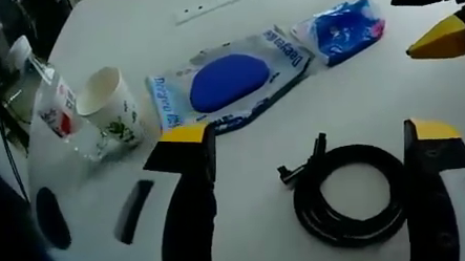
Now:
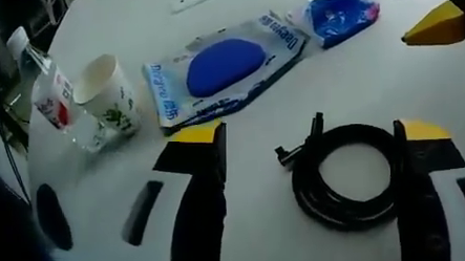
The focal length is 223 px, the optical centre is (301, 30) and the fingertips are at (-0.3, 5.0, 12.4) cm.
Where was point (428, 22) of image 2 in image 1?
[433, 35]
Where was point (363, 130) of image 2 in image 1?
[364, 150]
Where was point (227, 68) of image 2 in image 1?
[231, 84]
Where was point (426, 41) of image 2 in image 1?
[431, 54]
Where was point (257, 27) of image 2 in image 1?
[262, 42]
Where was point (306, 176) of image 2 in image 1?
[307, 195]
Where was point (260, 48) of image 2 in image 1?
[265, 64]
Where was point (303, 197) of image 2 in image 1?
[305, 216]
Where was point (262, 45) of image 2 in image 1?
[267, 61]
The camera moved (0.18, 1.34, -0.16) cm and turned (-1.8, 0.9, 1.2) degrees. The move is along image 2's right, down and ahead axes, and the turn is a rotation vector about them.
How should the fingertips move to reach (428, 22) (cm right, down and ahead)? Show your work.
Same point in image 1: (433, 35)
Lens distortion: too large to triangulate
Depth by eye ~ 14.0 cm
Right of the camera ~ 9.0 cm
Down from the camera ~ -0.6 cm
From the fingertips = (right, down, depth) - fingertips = (9.0, -0.6, 14.0) - (-0.3, 5.0, 12.4) = (9.3, -5.6, 1.6) cm
Would closing now pinch that exact spot? no
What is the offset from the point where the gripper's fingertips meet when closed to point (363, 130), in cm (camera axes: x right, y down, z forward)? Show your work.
Same point in image 1: (364, 150)
Lens distortion: too large to triangulate
Depth by eye ~ 19.7 cm
Right of the camera ~ 6.1 cm
Down from the camera ~ 9.8 cm
From the fingertips = (right, down, depth) - fingertips = (6.1, 9.8, 19.7) - (-0.3, 5.0, 12.4) = (6.4, 4.8, 7.3) cm
Would closing now pinch that exact spot? no
